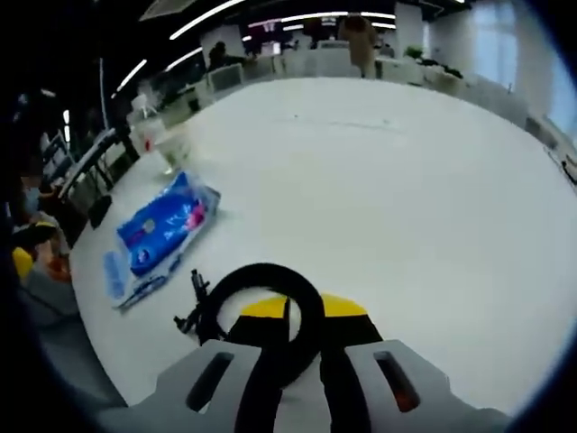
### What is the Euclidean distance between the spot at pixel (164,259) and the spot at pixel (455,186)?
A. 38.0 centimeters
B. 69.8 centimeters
A. 38.0 centimeters

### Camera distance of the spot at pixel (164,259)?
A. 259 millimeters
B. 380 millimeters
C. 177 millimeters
C. 177 millimeters

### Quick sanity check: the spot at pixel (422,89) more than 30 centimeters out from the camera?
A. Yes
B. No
A. Yes

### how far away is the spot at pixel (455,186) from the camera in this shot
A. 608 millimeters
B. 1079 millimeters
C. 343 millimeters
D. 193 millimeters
D. 193 millimeters

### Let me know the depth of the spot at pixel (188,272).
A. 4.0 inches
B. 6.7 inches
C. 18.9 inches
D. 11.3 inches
B. 6.7 inches

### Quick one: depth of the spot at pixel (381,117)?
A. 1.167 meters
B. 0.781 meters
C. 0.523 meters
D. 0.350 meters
D. 0.350 meters

